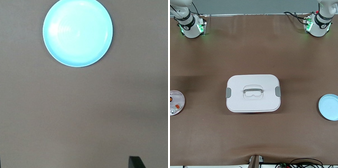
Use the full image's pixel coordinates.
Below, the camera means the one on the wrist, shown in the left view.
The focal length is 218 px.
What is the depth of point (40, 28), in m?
0.597
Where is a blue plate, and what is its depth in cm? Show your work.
Pixel: (78, 31)
Edges: (42, 31), (112, 31)
Apparent size = 112 - 42 = 70 px
Physical size ~ 18.6 cm
Distance = focal length * physical size / apparent size = 218 * 18.6 / 70 = 57.9 cm
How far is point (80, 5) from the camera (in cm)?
56.8
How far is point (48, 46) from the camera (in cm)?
58.8
